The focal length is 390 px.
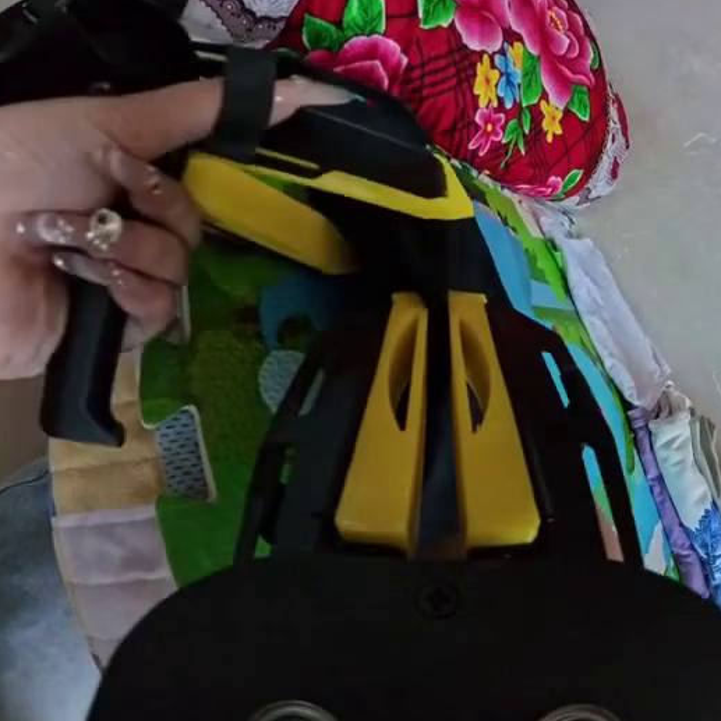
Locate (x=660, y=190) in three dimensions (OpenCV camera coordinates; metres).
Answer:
(0.920, -0.508, 0.895)

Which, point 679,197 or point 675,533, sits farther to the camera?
point 679,197

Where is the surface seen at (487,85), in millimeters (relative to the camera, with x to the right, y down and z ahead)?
(195, -451, 518)

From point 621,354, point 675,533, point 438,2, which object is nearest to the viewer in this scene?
point 438,2

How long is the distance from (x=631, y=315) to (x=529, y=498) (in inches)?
46.62

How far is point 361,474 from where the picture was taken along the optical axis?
0.240 ft

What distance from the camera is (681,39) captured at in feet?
2.287

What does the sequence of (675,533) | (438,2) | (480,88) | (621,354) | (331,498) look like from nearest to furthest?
1. (331,498)
2. (438,2)
3. (480,88)
4. (675,533)
5. (621,354)

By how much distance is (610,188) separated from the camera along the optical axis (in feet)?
3.165

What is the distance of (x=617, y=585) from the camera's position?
1.75 inches

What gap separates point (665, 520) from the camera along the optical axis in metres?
0.642

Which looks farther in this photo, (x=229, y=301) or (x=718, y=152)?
(x=718, y=152)

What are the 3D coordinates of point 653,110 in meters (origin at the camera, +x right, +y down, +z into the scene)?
(0.923, -0.788, 0.847)

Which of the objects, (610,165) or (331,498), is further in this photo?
(610,165)

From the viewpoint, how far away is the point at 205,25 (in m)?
0.295

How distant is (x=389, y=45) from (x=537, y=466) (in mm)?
504

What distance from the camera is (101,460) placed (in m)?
0.220

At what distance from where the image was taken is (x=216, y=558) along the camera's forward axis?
0.218 meters

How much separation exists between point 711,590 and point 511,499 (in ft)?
3.181

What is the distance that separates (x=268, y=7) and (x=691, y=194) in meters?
1.231

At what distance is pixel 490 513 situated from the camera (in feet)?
0.209

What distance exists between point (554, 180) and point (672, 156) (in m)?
0.553

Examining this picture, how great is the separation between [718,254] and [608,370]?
23.38 inches
